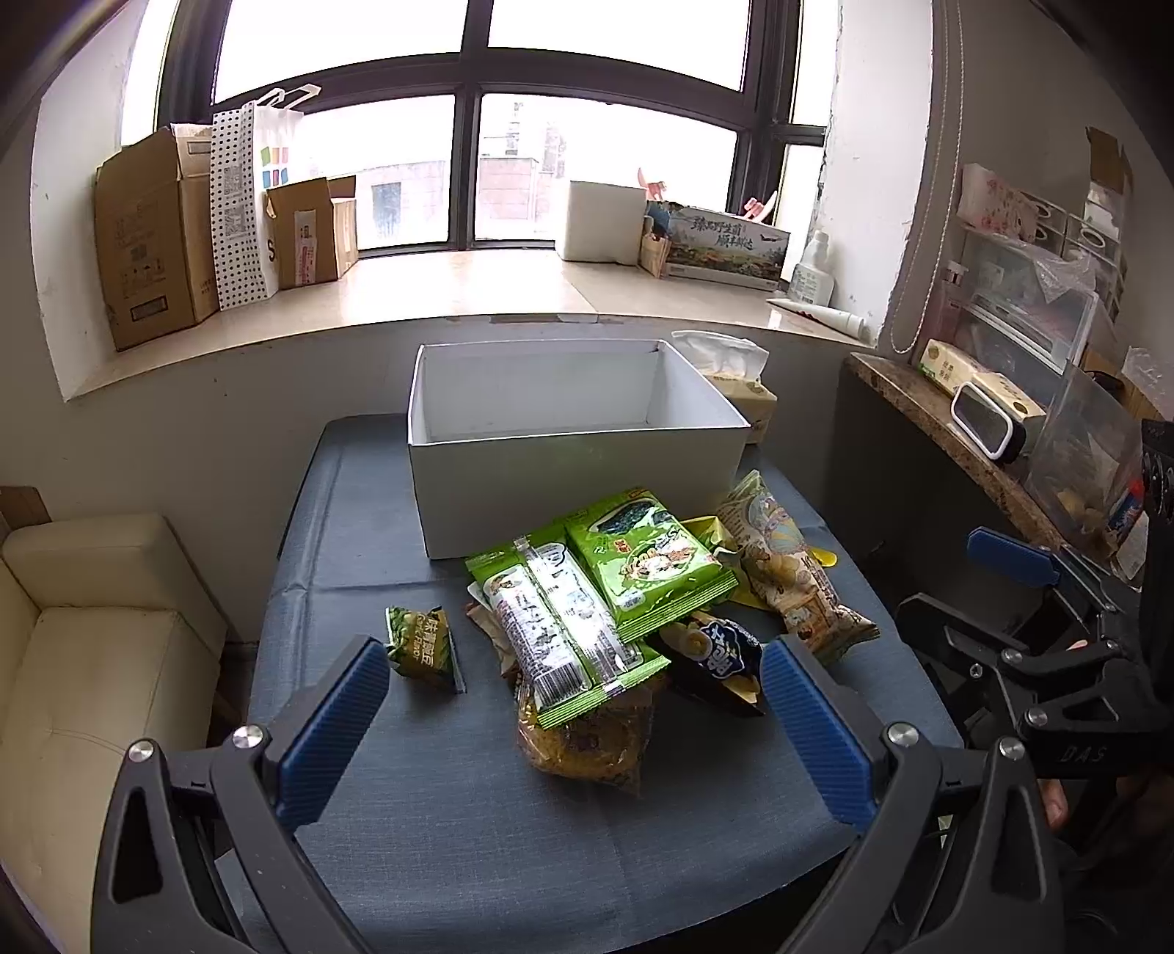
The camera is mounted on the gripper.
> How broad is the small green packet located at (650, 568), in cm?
About 7.1cm.
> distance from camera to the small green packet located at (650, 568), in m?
About 0.283m.
